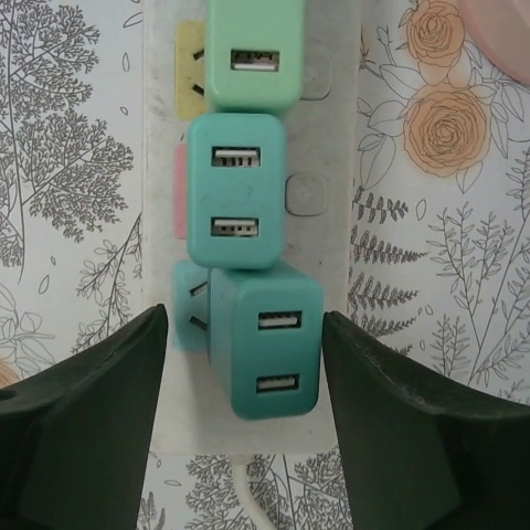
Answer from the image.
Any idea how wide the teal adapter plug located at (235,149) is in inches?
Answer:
About 1 in
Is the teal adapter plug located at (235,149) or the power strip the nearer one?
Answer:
The teal adapter plug
